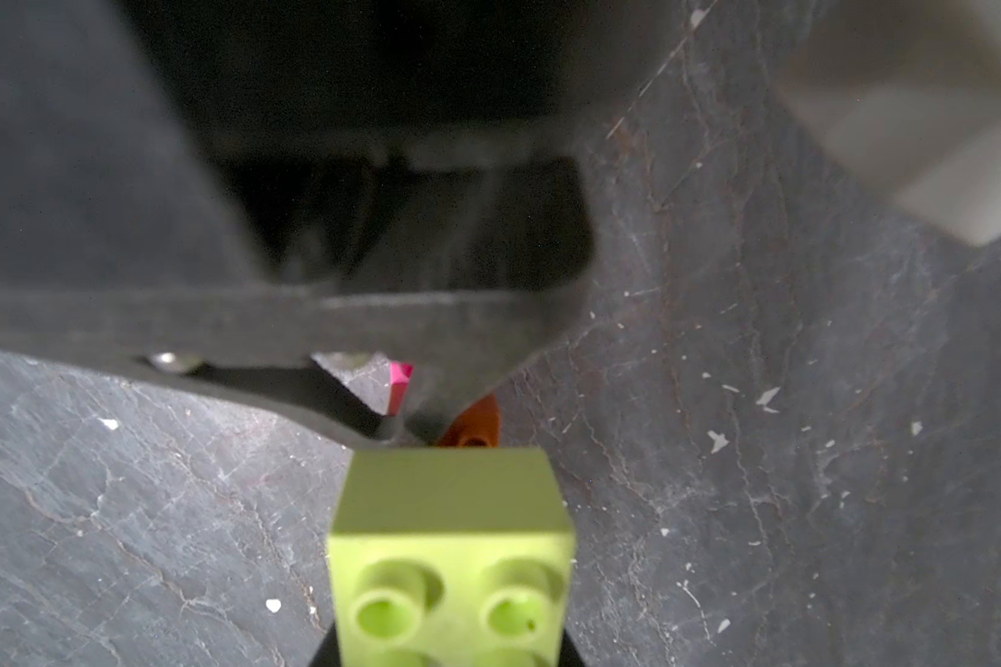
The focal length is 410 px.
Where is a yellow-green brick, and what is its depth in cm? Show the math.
Pixel: (449, 552)
Endpoints: (333, 588), (568, 587)
Size in the image = sqrt((568 - 333)^2 + (588 - 587)^2) = 235 px
Physical size: about 3.6 cm
Depth = focal length * physical size / size in the image = 410 * 3.6 / 235 = 6.3 cm
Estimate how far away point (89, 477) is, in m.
0.15
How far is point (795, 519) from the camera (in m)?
0.19
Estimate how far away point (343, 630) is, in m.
0.07
